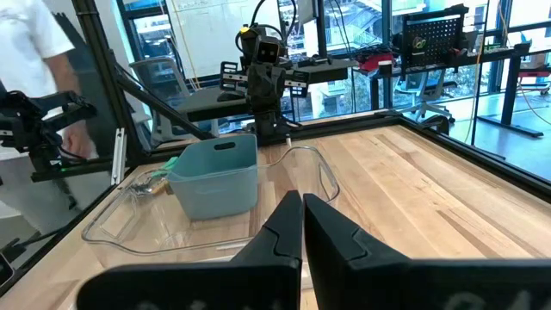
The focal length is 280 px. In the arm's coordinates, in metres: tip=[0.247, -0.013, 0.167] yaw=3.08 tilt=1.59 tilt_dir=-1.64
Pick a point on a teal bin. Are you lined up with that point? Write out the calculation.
Teal bin: at (213, 176)
Spot straight below the gripper: below the picture
Offset right in the picture ≈ -0.125 m
Offset up in the picture ≈ 0.283 m
Picture right, in the arm's axes = (cos(yaw), sin(yaw)) = (cos(3.08), sin(3.08)) = (-0.998, 0.062)
Picture up, in the arm's axes = (-sin(yaw), cos(yaw)) = (-0.062, -0.998)
Move = offset right × picture right + offset up × picture up = -0.125 × (-0.998, 0.062) + 0.283 × (-0.062, -0.998) = (0.107, -0.290) m
Goal = tip + move = (0.247, -0.013) + (0.107, -0.290) = (0.354, -0.303) m
Distance to move = √(0.107² + (-0.290)²) = 0.309 m
Lined up (within 0.02 m)? 0.309 ≥ 0.02, so no
